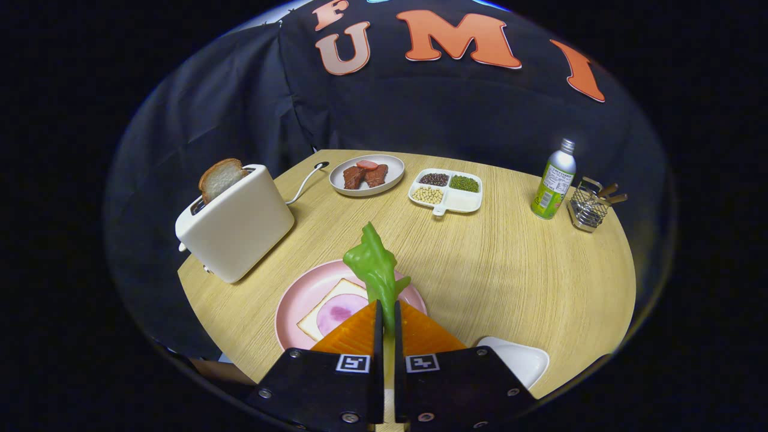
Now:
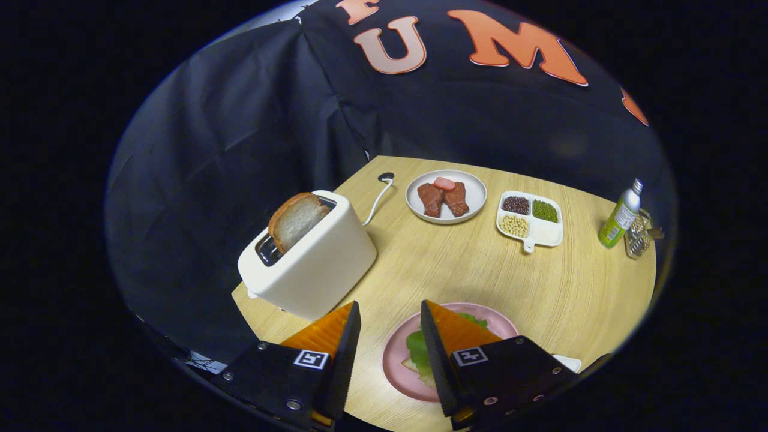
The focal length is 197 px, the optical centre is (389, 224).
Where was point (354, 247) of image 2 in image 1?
[270, 209]
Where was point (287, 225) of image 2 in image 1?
[213, 181]
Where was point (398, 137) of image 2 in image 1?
[344, 135]
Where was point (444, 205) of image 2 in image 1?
[363, 182]
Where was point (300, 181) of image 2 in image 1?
hidden
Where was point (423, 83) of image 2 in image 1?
[365, 81]
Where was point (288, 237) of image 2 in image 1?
[212, 192]
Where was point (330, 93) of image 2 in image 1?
[287, 93]
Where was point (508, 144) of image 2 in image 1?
[439, 132]
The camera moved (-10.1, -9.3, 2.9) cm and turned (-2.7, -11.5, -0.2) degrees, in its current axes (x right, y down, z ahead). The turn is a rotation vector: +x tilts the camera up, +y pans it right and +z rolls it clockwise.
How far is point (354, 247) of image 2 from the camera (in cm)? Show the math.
Match in image 1: (270, 209)
Lens distortion: too large to triangulate
Estimated depth ≈ 32.4 cm
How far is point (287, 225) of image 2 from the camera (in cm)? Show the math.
Match in image 1: (213, 181)
Lens distortion: too large to triangulate
Estimated depth ≈ 23.4 cm
